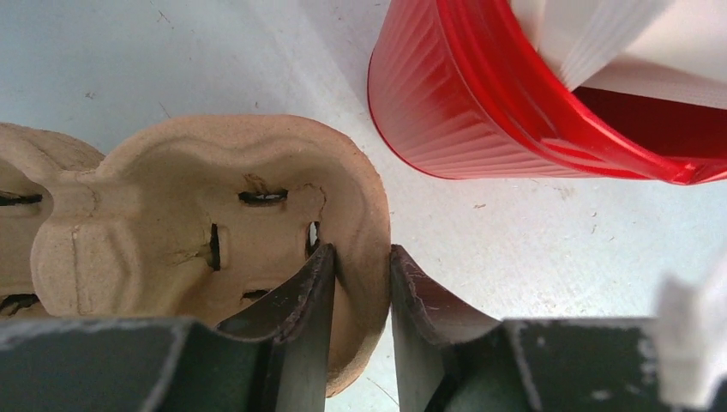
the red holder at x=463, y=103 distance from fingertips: 7 centimetres.
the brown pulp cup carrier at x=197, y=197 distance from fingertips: 8 centimetres.
